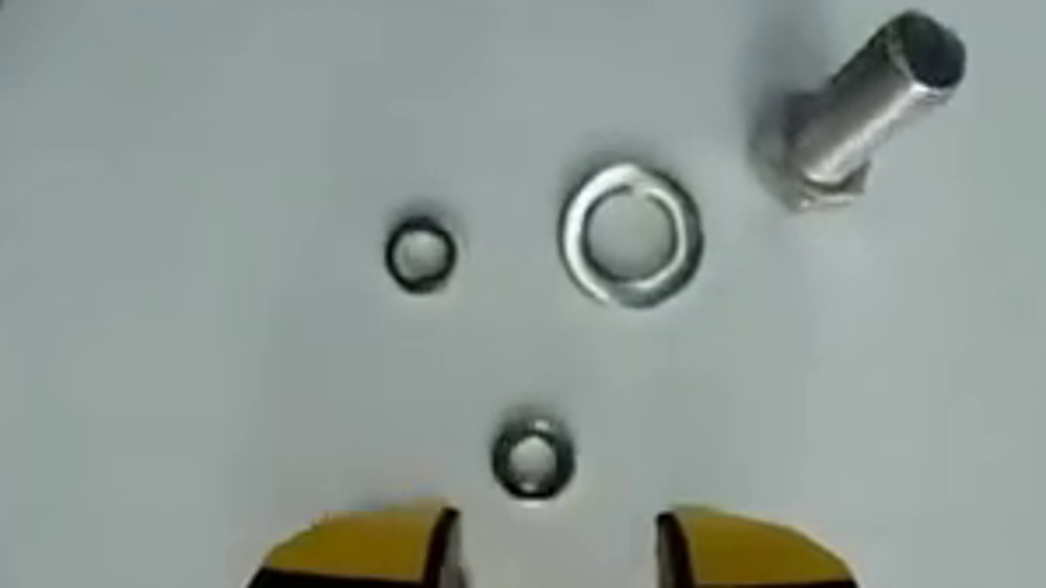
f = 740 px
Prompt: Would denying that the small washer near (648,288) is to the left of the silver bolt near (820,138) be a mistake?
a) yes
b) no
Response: a) yes

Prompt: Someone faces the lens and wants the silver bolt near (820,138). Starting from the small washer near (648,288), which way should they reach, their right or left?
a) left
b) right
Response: a) left

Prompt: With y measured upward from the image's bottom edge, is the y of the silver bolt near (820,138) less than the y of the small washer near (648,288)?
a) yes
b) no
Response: b) no

